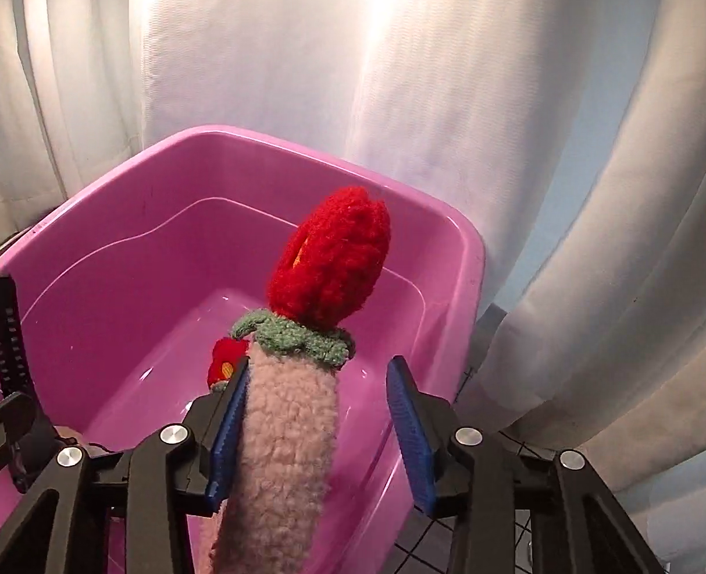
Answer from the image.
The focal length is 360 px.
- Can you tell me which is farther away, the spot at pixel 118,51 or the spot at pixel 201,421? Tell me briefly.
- The spot at pixel 118,51, it's more distant.
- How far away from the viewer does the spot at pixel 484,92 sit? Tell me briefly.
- It's about 15.7 cm away.
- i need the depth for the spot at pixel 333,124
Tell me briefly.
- Estimated at 29.6 cm.
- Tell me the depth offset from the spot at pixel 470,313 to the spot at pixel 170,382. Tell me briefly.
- My estimate is 12.2 cm.
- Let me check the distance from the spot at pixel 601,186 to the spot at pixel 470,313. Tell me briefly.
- Close to 10.2 cm.
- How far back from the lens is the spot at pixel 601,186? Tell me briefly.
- 15.4 cm, roughly.
